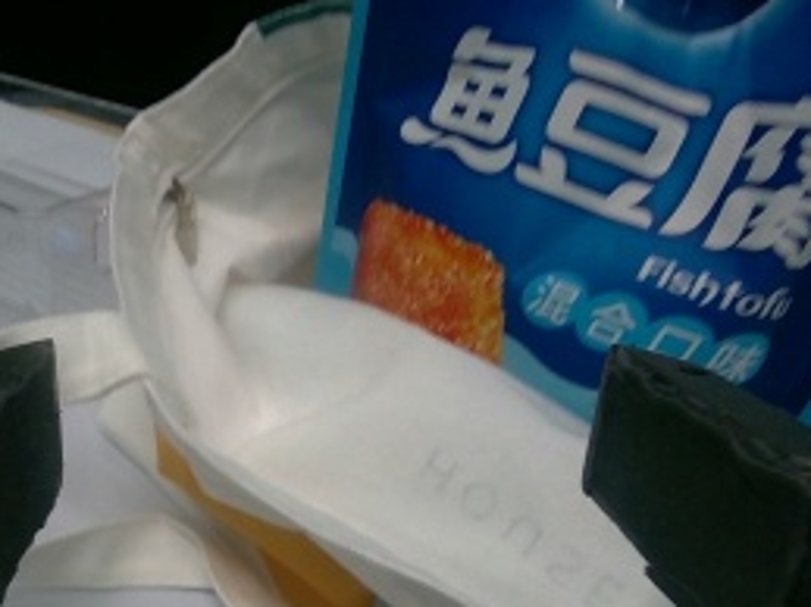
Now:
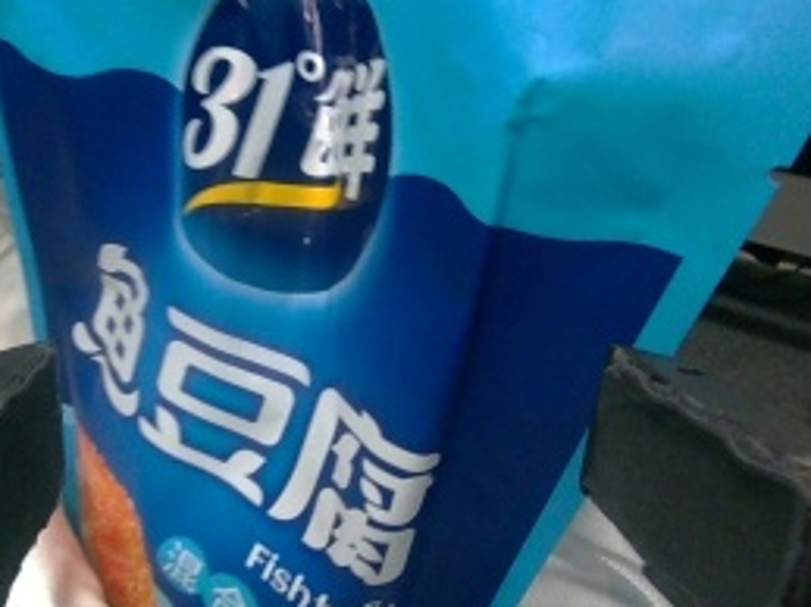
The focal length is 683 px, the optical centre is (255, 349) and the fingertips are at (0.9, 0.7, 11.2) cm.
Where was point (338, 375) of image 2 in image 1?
[755, 85]
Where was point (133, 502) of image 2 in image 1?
[491, 252]
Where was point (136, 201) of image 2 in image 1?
out of view
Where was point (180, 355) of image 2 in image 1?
[576, 95]
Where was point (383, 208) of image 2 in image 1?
out of view
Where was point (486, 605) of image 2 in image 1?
out of view
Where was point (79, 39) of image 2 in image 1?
out of view
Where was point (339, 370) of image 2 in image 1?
[758, 80]
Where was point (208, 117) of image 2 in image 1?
out of view
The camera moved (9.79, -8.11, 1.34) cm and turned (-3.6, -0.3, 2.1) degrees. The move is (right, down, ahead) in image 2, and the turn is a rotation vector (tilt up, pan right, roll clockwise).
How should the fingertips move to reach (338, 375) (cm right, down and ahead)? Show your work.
Same point in image 1: (755, 85)
Lens distortion: small
Without the rotation = (755, 85) rotated by (3.6, 0.3, -2.1) degrees = (763, 14)
Disparity in x = 763 - 338 = 425 px
Pixels from centre = 763 - 255 = 508 px
Depth = (focal length · move right - pixels from centre · move ahead) / disparity = (683 · 9.79 - 508 · 1.34) / 425 = (6686.57 - 680.72) / 425 = 6005.85 / 425 = 14.1 cm
Right of the camera = (x - centre x) · depth / focal length = (338 - 255) · 14.1 / 683 = 1.7 cm
Down from the camera = (y - centre y) · depth / focal length = (375 - 349) · 14.1 / 683 = 0.5 cm
From the fingertips = (right, down, depth) - fingertips = (1.7, 0.5, 14.1) - (0.9, 0.7, 11.2) = (0.8, -0.2, 2.9) cm
Between the fingers? no
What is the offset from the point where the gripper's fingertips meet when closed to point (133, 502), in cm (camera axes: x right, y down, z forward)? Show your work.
Same point in image 1: (491, 252)
Lens distortion: small
Without the rotation = (491, 252) rotated by (3.6, 0.3, -2.1) degrees = (493, 199)
Disparity in x = 493 - 133 = 360 px
Pixels from centre = 493 - 255 = 238 px
Depth = (focal length · move right - pixels from centre · move ahead) / disparity = (683 · 9.79 - 238 · 1.34) / 360 = (6686.57 - 318.92) / 360 = 6367.65 / 360 = 17.7 cm
Right of the camera = (x - centre x) · depth / focal length = (133 - 255) · 17.7 / 683 = -3.2 cm
Down from the camera = (y - centre y) · depth / focal length = (502 - 349) · 17.7 / 683 = 4.0 cm
From the fingertips = (right, down, depth) - fingertips = (-3.2, 4.0, 17.7) - (0.9, 0.7, 11.2) = (-4.1, 3.3, 6.5) cm
Between the fingers? no
